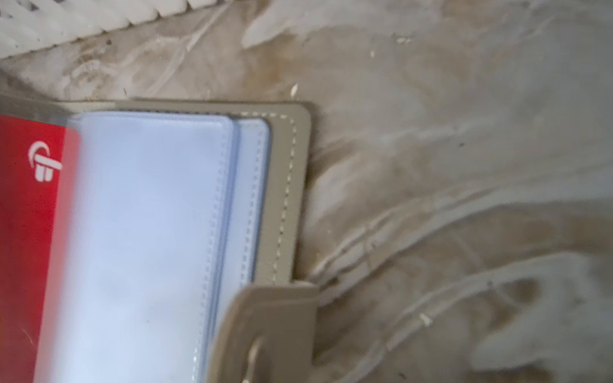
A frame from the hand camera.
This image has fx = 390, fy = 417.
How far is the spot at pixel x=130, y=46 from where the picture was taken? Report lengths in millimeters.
118

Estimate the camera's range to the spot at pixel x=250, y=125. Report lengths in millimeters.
102

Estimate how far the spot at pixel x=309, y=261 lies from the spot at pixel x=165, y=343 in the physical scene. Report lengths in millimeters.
42

